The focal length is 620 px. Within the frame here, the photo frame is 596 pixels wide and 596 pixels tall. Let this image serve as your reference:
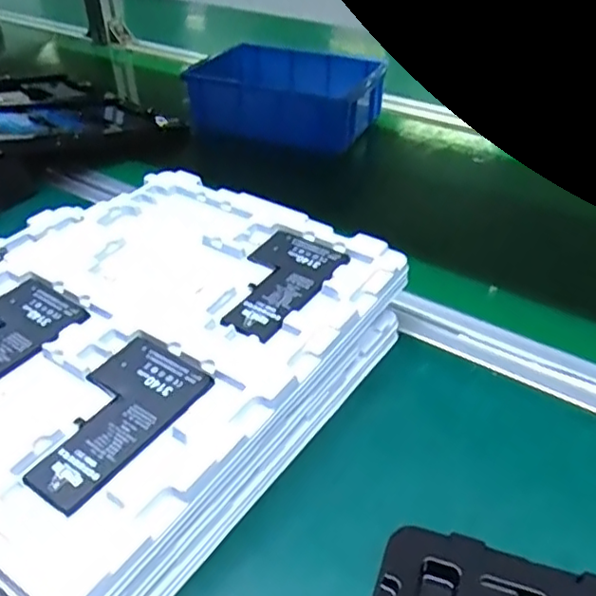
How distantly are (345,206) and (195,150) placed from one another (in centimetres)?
18.9

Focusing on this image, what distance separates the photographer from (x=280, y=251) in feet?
1.343

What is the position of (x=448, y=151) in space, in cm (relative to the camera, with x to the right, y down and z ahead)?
(15.8, -15.4, 64.5)

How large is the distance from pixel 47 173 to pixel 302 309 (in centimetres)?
38.7

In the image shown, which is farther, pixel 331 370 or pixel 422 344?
pixel 422 344

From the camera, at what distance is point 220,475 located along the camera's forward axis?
0.288 meters

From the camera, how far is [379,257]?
39.5 cm

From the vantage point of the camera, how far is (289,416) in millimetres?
328

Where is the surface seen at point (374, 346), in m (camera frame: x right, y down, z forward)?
(0.049, 0.031, 0.395)

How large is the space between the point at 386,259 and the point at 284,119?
315 mm

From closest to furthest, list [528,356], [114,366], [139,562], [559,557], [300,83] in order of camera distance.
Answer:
[139,562] < [559,557] < [114,366] < [528,356] < [300,83]

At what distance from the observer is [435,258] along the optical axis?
66.8cm

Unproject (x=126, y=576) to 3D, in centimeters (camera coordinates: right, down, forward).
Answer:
(-7.0, 11.3, 25.0)

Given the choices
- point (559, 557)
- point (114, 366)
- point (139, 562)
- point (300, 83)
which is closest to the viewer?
point (139, 562)

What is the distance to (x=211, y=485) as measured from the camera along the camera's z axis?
0.928 ft

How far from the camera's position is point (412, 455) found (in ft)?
1.130

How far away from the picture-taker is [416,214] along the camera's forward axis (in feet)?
2.175

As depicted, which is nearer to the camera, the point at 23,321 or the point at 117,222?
the point at 23,321

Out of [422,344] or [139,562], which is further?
[422,344]

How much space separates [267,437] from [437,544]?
0.315ft

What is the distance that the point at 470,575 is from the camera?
0.278 metres

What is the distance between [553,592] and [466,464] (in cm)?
7.9

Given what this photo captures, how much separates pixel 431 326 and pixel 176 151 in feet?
1.399
